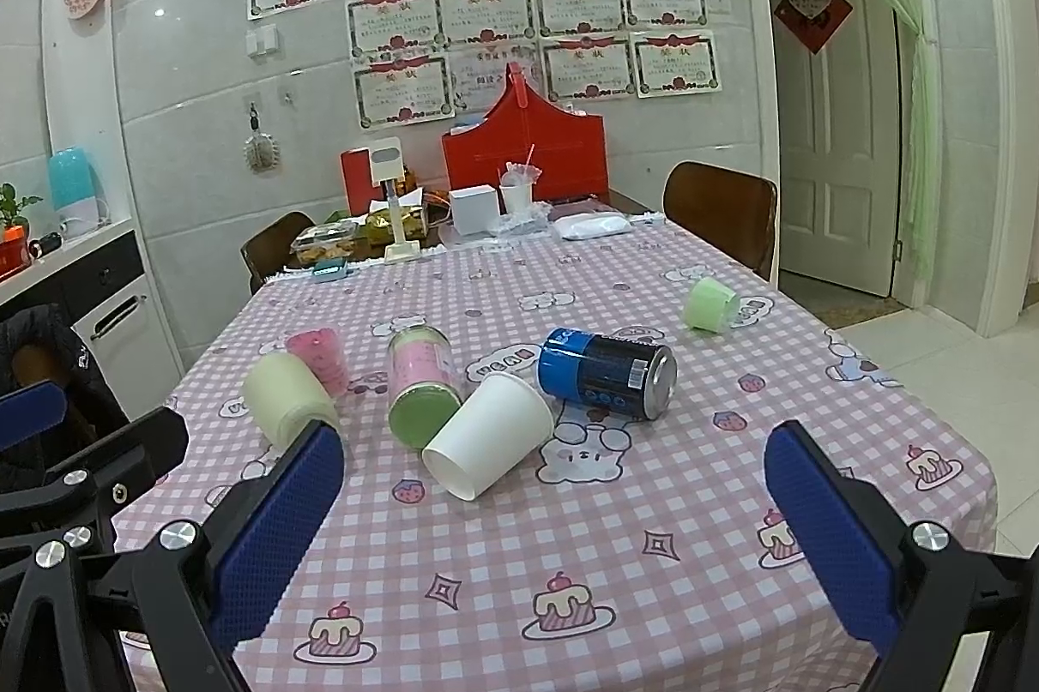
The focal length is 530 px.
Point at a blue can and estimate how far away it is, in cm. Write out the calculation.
Location: (609, 373)
Opposite edges: (538, 358), (674, 387)
Size in pixels = sqrt((674 - 538)^2 + (387 - 358)^2) = 139 px
Actual size ≈ 12.3 cm
Depth = focal length * actual size / size in pixels = 530 * 12.3 / 139 = 46.9 cm
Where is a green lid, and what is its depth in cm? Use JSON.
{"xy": [422, 390], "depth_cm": 41.7}
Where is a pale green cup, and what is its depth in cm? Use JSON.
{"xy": [289, 401], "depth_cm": 40.5}
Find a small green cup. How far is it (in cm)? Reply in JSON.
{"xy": [709, 304], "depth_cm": 56.0}
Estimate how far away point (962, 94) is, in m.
1.596
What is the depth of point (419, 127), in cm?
143.5
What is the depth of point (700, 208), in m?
1.145
